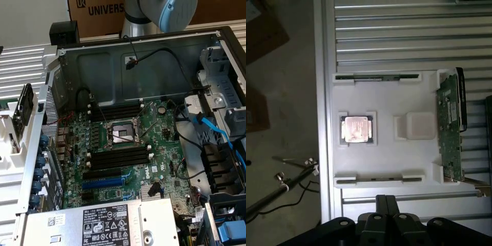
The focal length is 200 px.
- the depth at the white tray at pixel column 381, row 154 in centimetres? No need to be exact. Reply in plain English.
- It's about 34 cm away.
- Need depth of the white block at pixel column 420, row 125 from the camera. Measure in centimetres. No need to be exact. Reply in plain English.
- Estimated at 20 cm.
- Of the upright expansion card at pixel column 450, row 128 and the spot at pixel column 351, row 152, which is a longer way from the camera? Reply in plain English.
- The spot at pixel column 351, row 152 lies farther out.
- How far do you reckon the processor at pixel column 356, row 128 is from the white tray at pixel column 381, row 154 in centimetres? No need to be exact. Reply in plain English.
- My estimate is 6 cm.
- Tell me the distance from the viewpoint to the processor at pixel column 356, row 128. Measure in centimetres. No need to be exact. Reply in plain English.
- It's roughly 33 cm from the lens.
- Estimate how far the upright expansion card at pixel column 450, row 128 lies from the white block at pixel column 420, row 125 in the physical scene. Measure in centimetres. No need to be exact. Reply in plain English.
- About 11 cm, straight-line.
